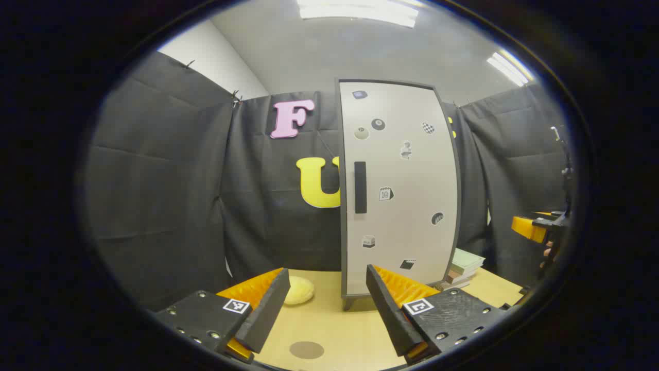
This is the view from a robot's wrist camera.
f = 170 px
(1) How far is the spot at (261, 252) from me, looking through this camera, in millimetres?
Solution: about 984mm
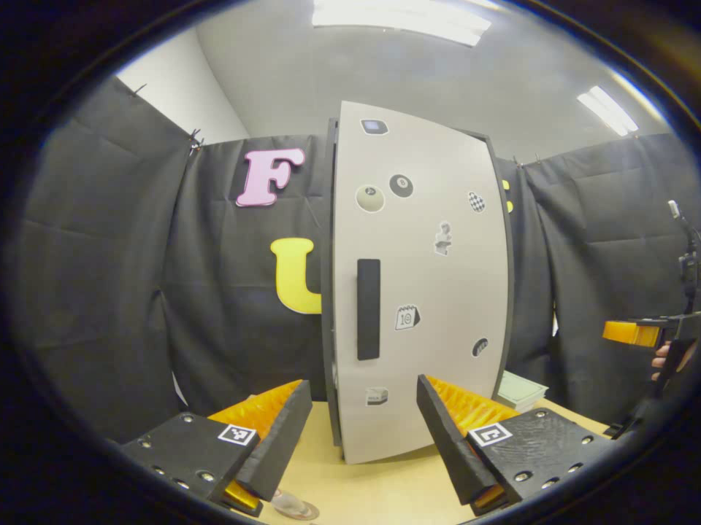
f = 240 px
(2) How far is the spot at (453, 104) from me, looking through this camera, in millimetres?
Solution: about 1843mm
